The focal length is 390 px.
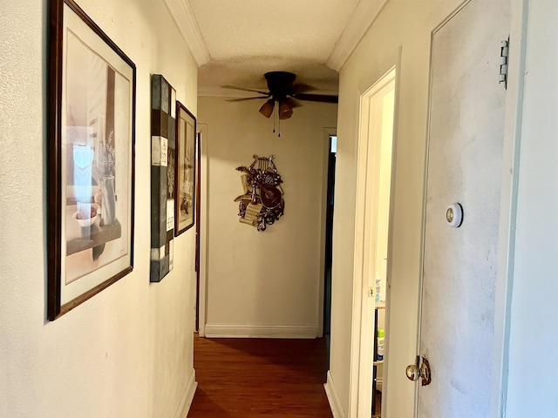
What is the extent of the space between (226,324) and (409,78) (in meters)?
3.03

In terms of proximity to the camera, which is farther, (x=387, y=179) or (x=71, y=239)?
(x=387, y=179)

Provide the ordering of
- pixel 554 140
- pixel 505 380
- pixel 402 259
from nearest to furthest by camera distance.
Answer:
pixel 554 140 < pixel 505 380 < pixel 402 259

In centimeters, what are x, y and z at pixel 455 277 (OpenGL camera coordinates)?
(47, -18, -105)

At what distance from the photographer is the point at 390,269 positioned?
1.62 metres

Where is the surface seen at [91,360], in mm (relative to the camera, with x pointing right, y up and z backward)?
(-504, -406, -1056)

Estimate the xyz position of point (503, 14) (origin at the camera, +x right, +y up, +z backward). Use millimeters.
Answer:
(488, 424, -856)

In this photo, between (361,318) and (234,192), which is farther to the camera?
(234,192)

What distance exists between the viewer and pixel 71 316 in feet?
3.04

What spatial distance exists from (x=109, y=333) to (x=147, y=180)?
2.06ft

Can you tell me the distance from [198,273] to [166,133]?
2316 mm

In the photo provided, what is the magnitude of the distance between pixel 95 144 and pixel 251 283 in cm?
291

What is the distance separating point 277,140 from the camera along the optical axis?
12.1 ft

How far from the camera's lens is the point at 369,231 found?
7.17ft

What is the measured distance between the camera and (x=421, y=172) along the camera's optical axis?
1315 millimetres

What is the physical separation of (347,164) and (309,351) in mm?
1907

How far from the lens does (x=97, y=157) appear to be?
41.0 inches

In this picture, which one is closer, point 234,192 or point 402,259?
point 402,259

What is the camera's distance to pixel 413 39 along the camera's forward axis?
4.60 feet

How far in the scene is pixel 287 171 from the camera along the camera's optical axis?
371 cm

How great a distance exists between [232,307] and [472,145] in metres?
3.18

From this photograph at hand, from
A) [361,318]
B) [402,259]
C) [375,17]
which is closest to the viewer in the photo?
[402,259]

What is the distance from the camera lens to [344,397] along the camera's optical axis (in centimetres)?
237
